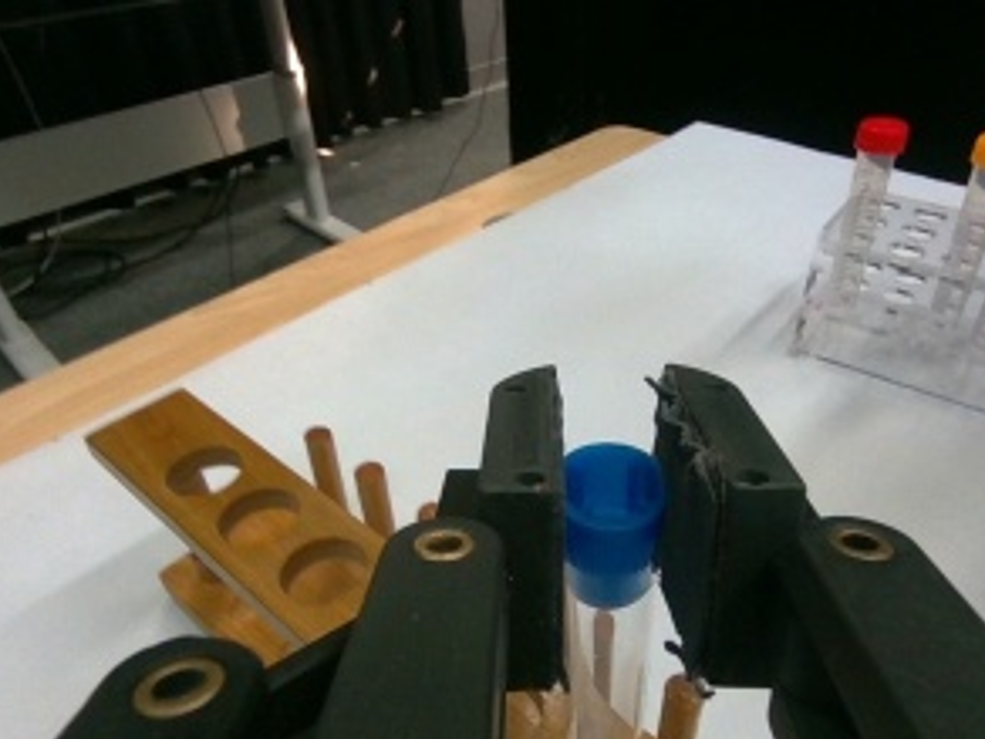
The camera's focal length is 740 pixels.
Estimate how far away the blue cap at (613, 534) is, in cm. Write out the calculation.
Physical size: about 2.1 cm
Endpoints: (613, 447), (613, 605)
Size in pixels = 605 - 447 = 158 px
Depth = focal length * physical size / size in pixels = 740 * 2.1 / 158 = 9.8 cm
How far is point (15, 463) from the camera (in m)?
0.351
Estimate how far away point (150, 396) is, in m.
0.390
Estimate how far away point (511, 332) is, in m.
0.432
